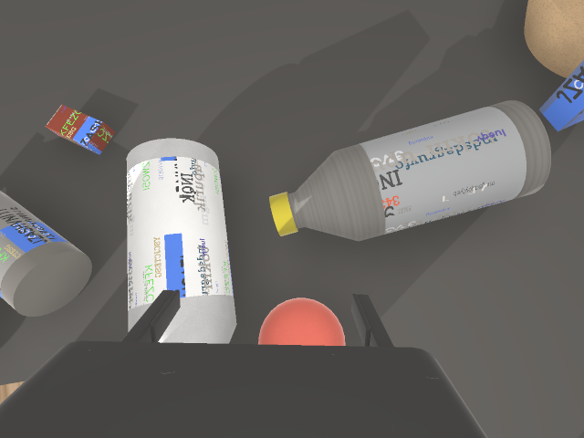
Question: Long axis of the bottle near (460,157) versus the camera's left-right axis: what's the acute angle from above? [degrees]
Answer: roughly 14 deg

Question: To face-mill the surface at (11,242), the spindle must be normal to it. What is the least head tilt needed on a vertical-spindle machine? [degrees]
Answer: roughly 26 deg

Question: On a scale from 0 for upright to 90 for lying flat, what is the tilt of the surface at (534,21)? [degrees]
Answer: roughly 16 deg

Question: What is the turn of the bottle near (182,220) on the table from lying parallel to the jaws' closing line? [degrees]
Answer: roughly 79 deg

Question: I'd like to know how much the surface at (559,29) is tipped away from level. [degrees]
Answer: roughly 79 deg

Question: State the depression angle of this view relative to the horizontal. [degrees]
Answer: roughly 70 deg

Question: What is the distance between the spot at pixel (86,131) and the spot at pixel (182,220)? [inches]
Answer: roughly 7 inches

